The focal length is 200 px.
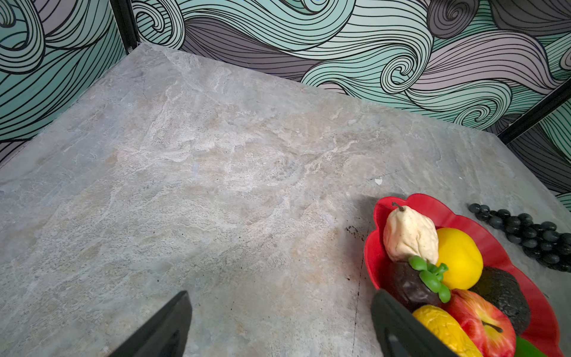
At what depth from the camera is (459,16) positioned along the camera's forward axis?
486 millimetres

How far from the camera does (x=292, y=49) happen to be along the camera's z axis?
1.765 ft

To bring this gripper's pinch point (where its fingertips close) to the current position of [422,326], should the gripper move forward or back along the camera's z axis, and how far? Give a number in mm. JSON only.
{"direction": "back", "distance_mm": 24}

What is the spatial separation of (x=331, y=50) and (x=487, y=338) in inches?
23.41

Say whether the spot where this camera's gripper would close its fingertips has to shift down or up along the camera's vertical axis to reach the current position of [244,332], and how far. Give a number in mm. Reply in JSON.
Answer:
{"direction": "down", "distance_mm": 95}

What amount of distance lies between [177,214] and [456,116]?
0.87 meters

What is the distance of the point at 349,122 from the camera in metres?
0.51

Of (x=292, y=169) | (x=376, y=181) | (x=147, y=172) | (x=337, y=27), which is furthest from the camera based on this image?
(x=337, y=27)

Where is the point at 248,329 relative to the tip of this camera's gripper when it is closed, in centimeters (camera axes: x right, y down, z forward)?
(-3.4, 9.3, 11.8)

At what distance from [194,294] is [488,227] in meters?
0.54

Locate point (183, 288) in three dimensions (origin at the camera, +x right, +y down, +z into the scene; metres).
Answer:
(-0.107, 0.107, 0.220)

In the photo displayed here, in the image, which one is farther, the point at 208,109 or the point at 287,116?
the point at 287,116

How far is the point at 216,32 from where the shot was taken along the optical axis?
512 mm

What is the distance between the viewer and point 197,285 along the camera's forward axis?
0.736 ft

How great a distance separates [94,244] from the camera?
224 millimetres

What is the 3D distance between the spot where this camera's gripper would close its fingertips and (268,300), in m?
0.16

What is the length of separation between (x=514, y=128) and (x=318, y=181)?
817mm

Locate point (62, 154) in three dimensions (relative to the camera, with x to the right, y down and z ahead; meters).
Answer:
(-0.302, -0.038, 0.276)

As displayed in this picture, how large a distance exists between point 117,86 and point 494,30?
2.873 feet

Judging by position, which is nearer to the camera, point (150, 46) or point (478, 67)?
point (150, 46)

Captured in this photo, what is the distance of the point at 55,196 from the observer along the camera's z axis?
0.24 metres

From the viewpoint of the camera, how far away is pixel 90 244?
223 millimetres

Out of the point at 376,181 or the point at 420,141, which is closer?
the point at 376,181

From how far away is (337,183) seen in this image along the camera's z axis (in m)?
0.37

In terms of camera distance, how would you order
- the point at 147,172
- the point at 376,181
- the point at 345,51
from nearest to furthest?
1. the point at 147,172
2. the point at 376,181
3. the point at 345,51

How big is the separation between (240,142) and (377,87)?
1.585ft

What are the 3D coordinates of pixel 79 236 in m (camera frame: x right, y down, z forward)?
(-0.227, 0.056, 0.225)
